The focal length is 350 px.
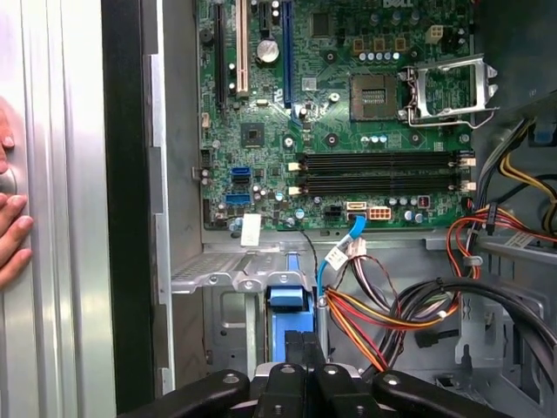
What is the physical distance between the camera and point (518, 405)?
25.4cm

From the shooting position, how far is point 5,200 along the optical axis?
324mm

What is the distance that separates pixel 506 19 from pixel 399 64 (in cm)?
8.3

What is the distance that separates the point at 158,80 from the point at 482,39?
287mm

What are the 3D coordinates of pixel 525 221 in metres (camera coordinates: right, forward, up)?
(0.231, 0.319, -0.007)

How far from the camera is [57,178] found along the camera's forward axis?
0.339 m

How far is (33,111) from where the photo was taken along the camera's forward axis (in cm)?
33.8

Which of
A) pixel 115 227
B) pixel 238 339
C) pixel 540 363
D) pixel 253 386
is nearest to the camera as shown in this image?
pixel 253 386

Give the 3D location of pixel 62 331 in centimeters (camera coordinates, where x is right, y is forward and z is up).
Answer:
(-21.9, 34.4, -11.9)

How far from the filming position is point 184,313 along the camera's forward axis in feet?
0.878

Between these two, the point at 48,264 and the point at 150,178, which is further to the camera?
the point at 48,264

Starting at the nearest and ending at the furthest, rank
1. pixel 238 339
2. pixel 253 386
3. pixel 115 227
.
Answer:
pixel 253 386
pixel 115 227
pixel 238 339

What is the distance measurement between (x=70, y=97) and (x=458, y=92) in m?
0.368

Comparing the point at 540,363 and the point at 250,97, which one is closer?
the point at 540,363

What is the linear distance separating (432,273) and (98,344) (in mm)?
336

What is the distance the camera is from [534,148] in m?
0.317

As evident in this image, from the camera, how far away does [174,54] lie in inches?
10.37

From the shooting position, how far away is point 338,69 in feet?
1.021

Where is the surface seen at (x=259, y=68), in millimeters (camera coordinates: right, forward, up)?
(-17, 313, 133)

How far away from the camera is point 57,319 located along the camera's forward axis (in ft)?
1.127

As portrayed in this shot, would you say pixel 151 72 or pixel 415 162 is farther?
pixel 415 162

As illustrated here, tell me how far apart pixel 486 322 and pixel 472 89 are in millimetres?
197

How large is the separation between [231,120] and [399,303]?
0.706 feet
